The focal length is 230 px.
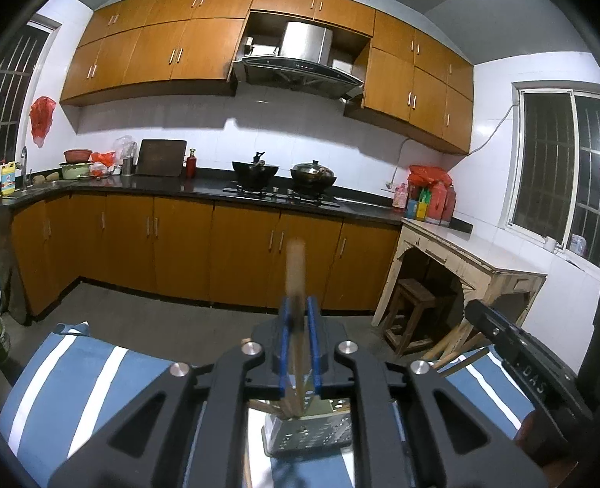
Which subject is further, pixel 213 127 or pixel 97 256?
pixel 213 127

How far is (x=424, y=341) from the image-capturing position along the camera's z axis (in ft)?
4.38

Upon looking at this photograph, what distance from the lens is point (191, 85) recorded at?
48.62 inches

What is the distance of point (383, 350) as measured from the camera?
132.8cm

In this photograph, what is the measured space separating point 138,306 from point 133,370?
126.9cm

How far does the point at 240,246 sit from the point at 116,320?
94.5 cm

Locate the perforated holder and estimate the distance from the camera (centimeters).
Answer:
(307,436), 19.9 centimeters

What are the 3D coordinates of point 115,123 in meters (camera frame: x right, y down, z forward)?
(-1.630, -1.069, 1.368)

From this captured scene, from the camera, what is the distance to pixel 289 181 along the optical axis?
180.0 centimetres

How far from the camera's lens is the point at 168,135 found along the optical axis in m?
1.53

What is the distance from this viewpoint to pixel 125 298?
128.0 centimetres

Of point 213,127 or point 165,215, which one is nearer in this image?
point 165,215

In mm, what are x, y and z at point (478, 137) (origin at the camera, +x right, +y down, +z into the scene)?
(1580, -948, 1458)

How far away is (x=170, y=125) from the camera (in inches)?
59.27

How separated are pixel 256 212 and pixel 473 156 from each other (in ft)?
6.26

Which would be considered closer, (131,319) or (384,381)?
(384,381)

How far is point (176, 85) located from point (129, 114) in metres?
0.61

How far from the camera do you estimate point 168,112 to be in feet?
4.80
